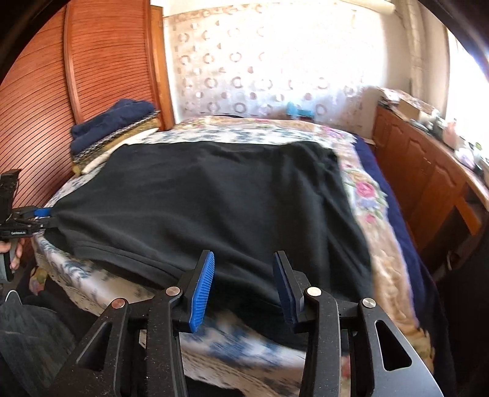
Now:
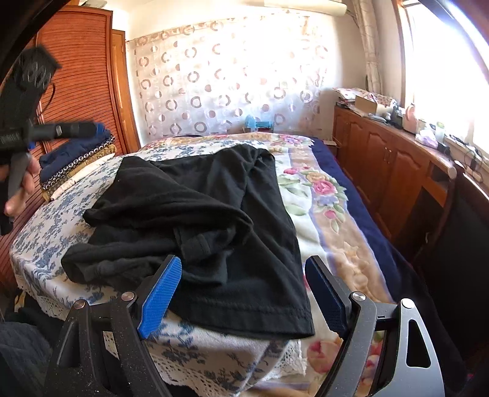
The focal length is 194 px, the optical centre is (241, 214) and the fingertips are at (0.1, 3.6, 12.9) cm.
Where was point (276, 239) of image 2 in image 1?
[352, 252]
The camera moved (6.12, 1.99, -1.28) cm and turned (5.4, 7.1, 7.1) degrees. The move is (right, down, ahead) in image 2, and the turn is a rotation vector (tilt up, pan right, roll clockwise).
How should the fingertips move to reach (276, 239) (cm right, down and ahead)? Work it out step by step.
Same point in image 1: (352, 252)
Lens distortion: too large to triangulate
Depth ~ 19.0 cm
Right of the camera = (x - centre x) * depth / focal length = (276 - 241) * 19.0 / 194 = 3.4 cm
Down from the camera = (y - centre y) * depth / focal length = (239 - 214) * 19.0 / 194 = 2.4 cm
Offset = (right, down, depth) - fingertips = (3.4, 2.4, 19.0) - (0.1, 3.6, 12.9) = (3.3, -1.2, 6.1) cm
Between the fingers? no
